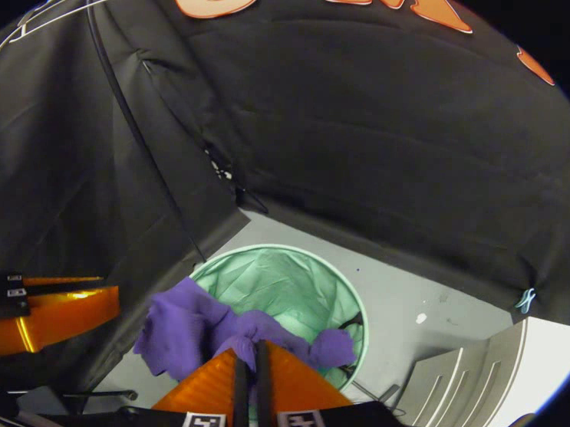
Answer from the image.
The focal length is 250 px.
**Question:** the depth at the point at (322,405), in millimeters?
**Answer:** It's 72 mm away.

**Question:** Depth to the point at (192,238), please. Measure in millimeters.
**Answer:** Around 1120 mm.

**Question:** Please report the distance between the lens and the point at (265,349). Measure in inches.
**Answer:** It's roughly 4.8 in from the lens.

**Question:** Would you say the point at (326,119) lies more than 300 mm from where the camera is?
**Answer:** Yes.

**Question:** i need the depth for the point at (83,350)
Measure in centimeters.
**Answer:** It's about 74.6 cm away.

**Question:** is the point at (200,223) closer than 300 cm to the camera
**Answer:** Yes.

